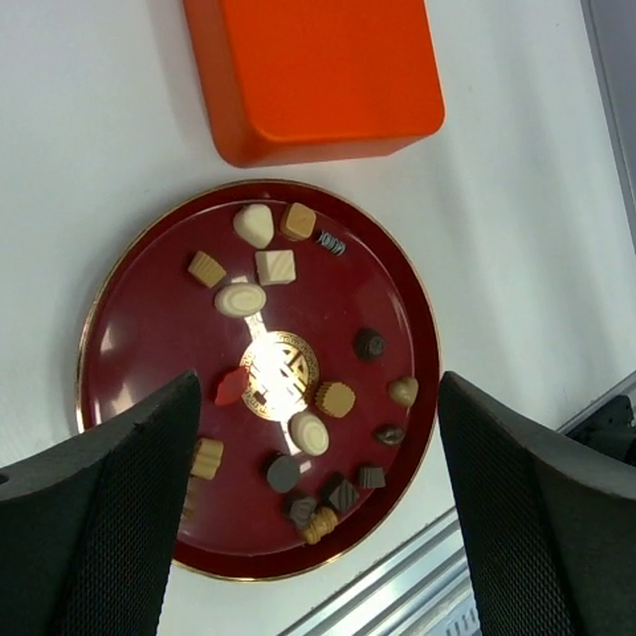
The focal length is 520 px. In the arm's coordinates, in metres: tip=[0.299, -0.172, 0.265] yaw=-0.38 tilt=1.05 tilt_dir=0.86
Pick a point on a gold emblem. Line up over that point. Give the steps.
Gold emblem: pixel (280, 361)
Spot straight below the gripper: (143, 371)
Gap right in the picture ≈ 0.105 m
Gap up in the picture ≈ 0.007 m
Picture right, in the arm's axes = (cos(yaw), sin(yaw)) = (cos(-0.38), sin(-0.38)) = (0.929, -0.371)
Picture up, in the arm's axes = (-sin(yaw), cos(yaw)) = (0.371, 0.929)
Move = gap right · picture right + gap up · picture up = 0.105 · (0.929, -0.371) + 0.007 · (0.371, 0.929) = (0.100, -0.032) m
Goal = tip + move = (0.299, -0.172) + (0.100, -0.032) = (0.399, -0.204) m
Length of the move = √(0.100² + (-0.032)²) = 0.105 m
Already lined up (within 0.02 m)? 0.105 ≥ 0.02, so no
